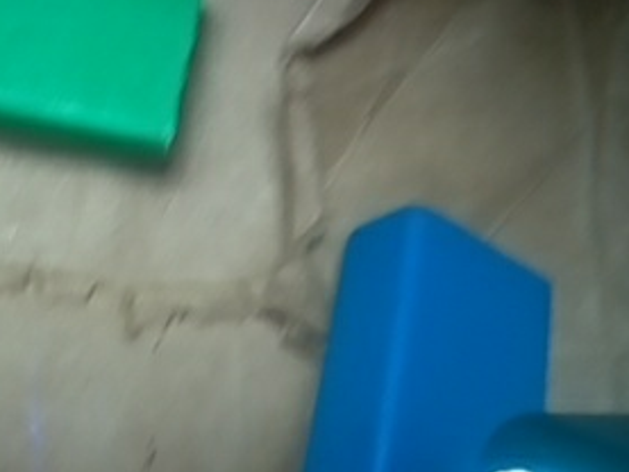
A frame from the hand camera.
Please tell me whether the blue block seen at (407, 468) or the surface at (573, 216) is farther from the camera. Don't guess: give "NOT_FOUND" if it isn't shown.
the surface at (573, 216)
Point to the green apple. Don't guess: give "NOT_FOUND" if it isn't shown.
NOT_FOUND
